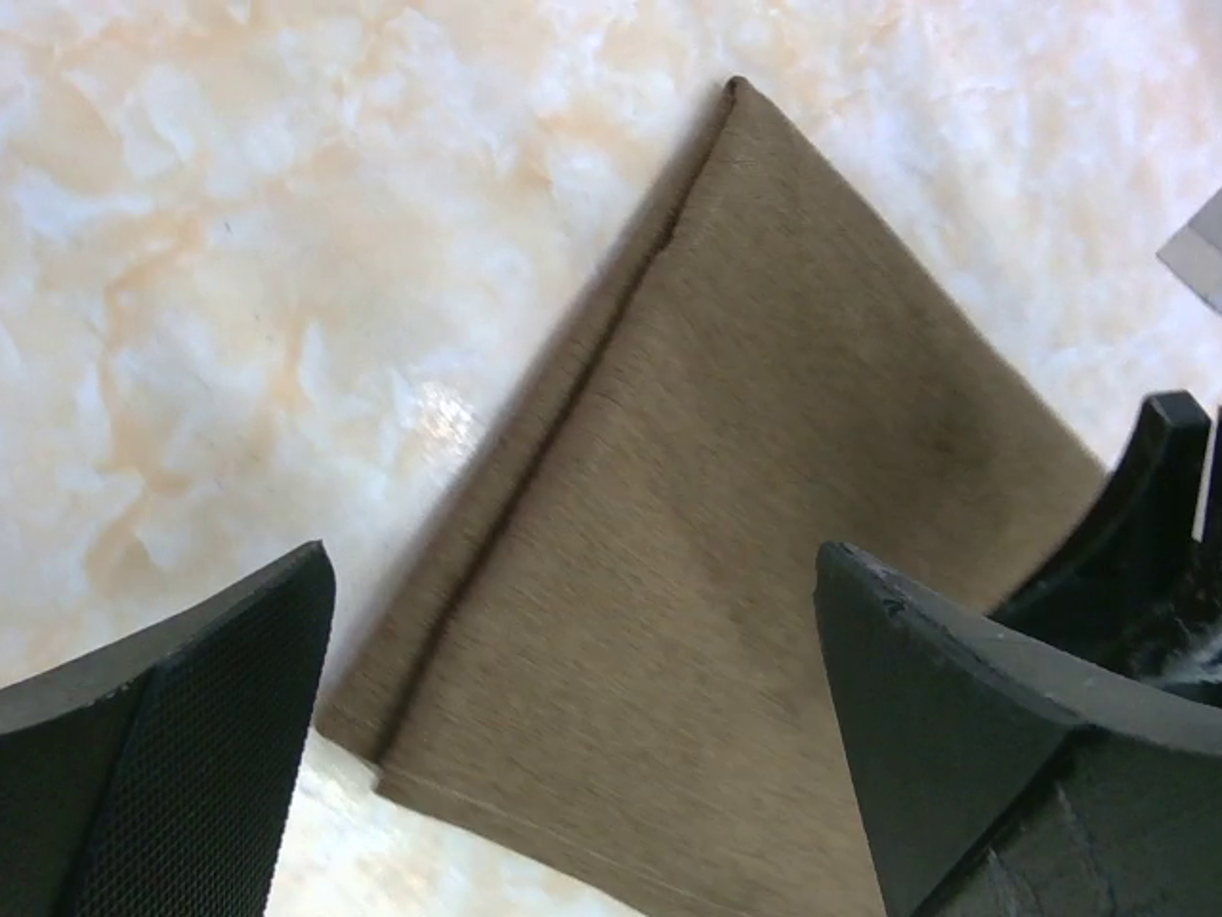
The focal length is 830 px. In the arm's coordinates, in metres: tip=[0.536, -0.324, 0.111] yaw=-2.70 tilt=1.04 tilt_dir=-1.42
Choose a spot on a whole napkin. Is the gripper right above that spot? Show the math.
Whole napkin: pixel (772, 409)
Spot straight below the gripper: (436, 557)
Offset right in the picture ~ 0.119 m
Offset up in the picture ~ 0.050 m
Picture right, in the arm's axes = (cos(yaw), sin(yaw)) = (cos(-2.70), sin(-2.70)) = (-0.904, -0.427)
Picture up, in the arm's axes = (-sin(yaw), cos(yaw)) = (0.427, -0.904)
Move = offset right * picture right + offset up * picture up = 0.119 * (-0.904, -0.427) + 0.050 * (0.427, -0.904) = (-0.086, -0.096) m
Target = tip + move = (0.536, -0.324) + (-0.086, -0.096) = (0.450, -0.420) m
Length of the move = sqrt((-0.086)**2 + (-0.096)**2) = 0.129 m
Lined up (within 0.02 m)? 0.129 >= 0.02, so no
